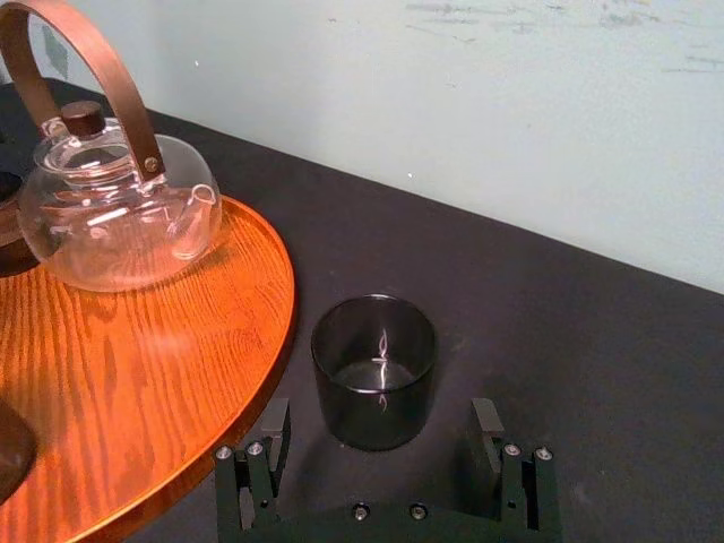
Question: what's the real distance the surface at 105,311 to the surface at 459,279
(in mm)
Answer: 262 millimeters

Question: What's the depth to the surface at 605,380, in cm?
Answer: 27.0 centimeters

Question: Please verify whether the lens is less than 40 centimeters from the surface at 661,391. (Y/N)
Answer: Y

